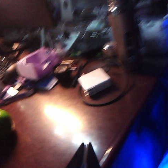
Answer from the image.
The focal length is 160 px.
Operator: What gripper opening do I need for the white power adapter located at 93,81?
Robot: Best guess: 9 centimeters.
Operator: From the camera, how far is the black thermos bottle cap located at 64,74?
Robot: The depth is 54 centimeters.
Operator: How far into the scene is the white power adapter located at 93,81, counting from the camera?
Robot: Roughly 46 centimeters from the viewpoint.
